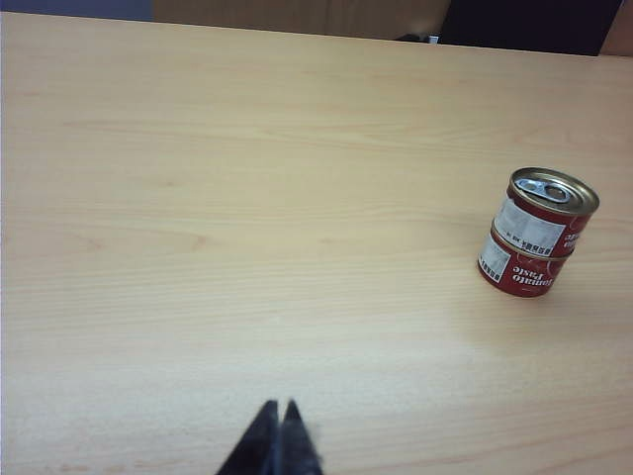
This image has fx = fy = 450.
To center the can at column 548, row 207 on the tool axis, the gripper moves 146 mm to the right and 40 mm down.
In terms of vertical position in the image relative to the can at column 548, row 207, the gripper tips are further down.
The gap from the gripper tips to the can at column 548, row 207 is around 244 mm.
